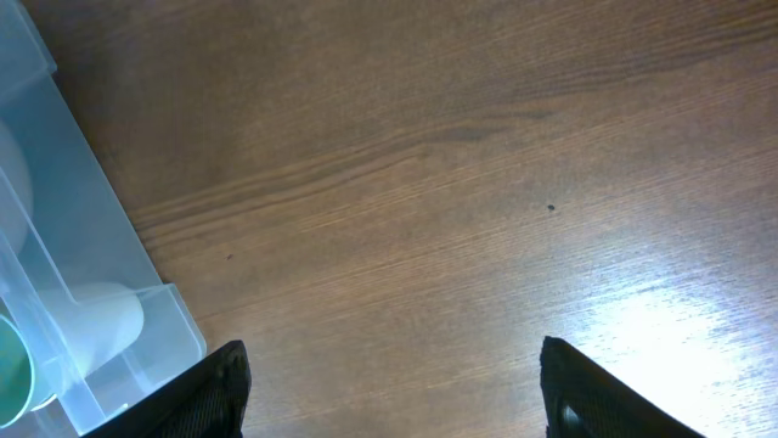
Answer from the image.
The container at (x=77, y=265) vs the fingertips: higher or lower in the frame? higher
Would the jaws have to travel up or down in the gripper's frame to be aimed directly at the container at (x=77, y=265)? down
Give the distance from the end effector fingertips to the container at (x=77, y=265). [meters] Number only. 0.365
